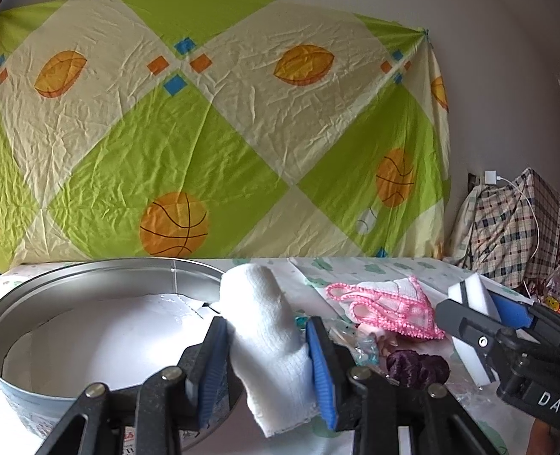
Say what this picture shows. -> It shows a robot gripper with a rolled white cloth over a cluttered table, next to a big round metal container and in front of a hanging sheet with a sports ball print.
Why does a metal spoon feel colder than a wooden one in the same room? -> Metal conducts heat away from your skin faster than wood does.
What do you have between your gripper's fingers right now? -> A rolled white cloth
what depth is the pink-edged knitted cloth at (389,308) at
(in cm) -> 22.6 centimeters
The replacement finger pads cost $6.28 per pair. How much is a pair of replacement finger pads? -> $6.28 per pair
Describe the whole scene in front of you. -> A table with a leaf-patterned cover holds a large round metal container on the left and a loose group of items on the right, including a pink cloth and a dark purple bunched item. Behind it hangs a green and cream sheet printed with sports balls, and a plaid cloth hangs at the far right. Black gripper fingers reach in from the bottom, with a rolled white cloth between them.
